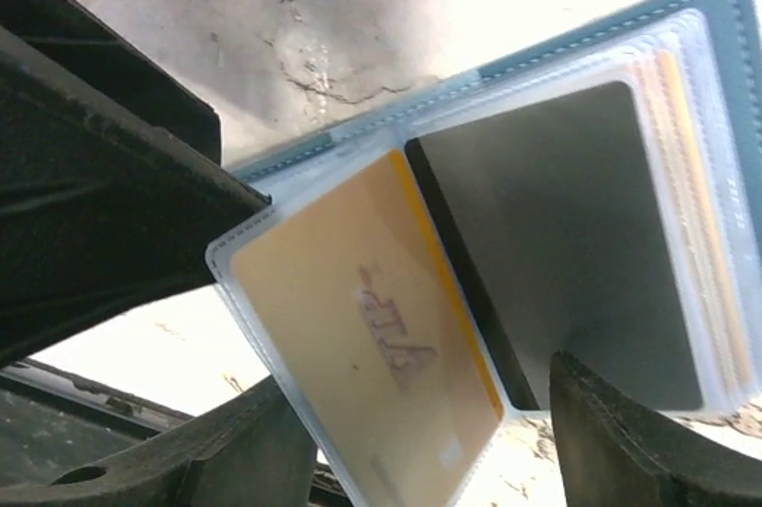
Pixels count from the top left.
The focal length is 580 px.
**If the camera panned right, would the dark grey card @ (571,244)'s distance from the centre of the view grow? Answer in JSON.**
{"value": "no"}

**Were the dark grey card @ (571,244) exchanged with an item placed at the very middle of the picture, in which direction, right or left, would the item be carried? Answer in JSON.**
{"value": "right"}

**When handing tools across in bottom-to-top image order, which of the dark grey card @ (571,244) or the yellow-orange card @ (366,361) passes over first? Answer in JSON.**
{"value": "the yellow-orange card"}

**In a y-up frame laid over the photo, is the y component of the offset vector from the yellow-orange card @ (366,361) toward the dark grey card @ (571,244) negative or positive? Answer in JSON.**
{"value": "positive"}

